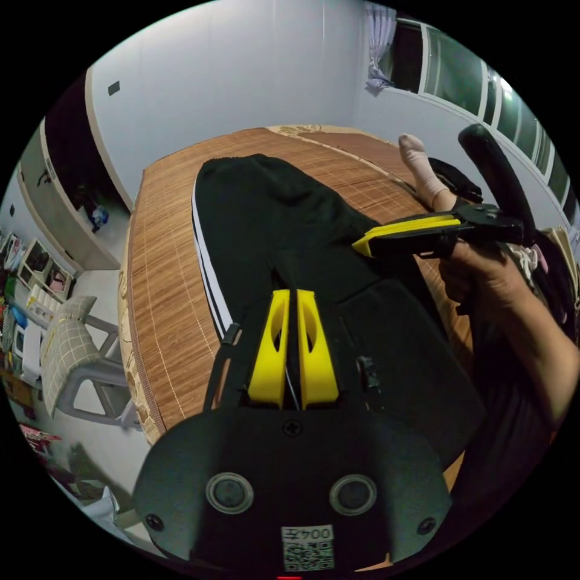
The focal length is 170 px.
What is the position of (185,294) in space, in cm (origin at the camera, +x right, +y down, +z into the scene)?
(-18.4, -0.2, 26.3)

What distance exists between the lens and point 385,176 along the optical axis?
521 mm

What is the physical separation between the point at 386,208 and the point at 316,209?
238 mm

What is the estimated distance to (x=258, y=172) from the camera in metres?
0.352

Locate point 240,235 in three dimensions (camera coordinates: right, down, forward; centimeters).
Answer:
(-9.3, -10.8, 28.8)

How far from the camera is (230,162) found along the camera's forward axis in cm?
36.3

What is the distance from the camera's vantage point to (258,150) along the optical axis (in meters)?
0.643

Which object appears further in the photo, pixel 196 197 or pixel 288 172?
pixel 288 172

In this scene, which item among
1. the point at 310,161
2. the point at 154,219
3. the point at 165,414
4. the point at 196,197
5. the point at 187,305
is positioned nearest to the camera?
the point at 165,414

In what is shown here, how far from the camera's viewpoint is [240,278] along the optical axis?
24.6cm

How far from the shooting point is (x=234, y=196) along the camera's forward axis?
1.077 ft

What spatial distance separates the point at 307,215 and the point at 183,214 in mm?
337

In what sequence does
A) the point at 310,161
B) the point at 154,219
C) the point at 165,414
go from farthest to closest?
the point at 310,161 → the point at 154,219 → the point at 165,414

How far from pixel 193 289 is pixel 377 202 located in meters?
0.511

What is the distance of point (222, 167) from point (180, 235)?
8.45 inches

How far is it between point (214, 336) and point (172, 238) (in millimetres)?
277

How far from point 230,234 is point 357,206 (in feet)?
1.093

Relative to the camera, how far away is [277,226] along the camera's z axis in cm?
31.0

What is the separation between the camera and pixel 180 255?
30.6cm

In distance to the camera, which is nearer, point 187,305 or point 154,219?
point 187,305

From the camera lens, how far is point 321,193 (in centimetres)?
33.9

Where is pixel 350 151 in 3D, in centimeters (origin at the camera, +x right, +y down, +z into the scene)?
(29.5, -72.4, 64.9)

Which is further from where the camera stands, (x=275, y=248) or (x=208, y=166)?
(x=208, y=166)
